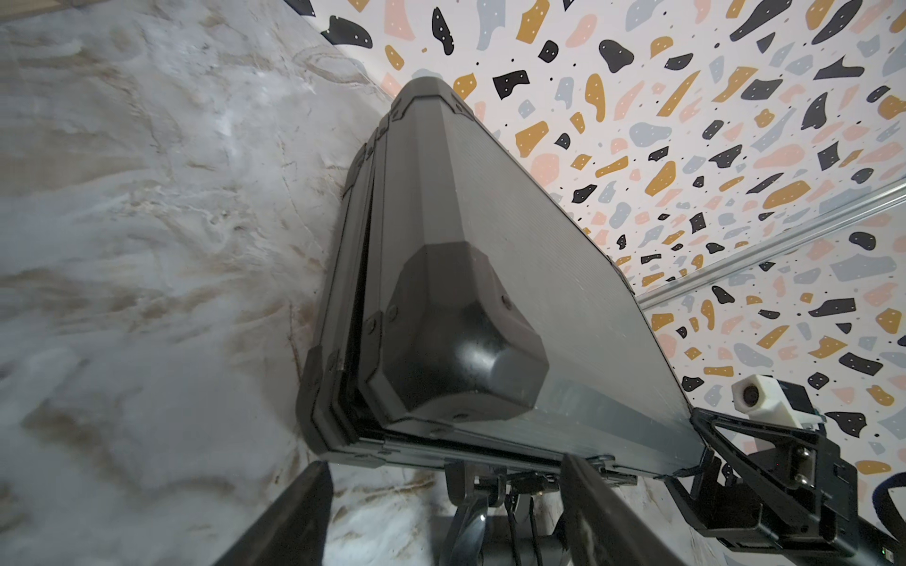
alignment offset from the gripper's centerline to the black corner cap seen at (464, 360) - right: 0.4 centimeters, up: 3.1 centimeters
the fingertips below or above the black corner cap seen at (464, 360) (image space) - below
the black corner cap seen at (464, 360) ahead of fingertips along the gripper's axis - 1.1 centimeters
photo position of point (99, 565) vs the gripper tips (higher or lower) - lower
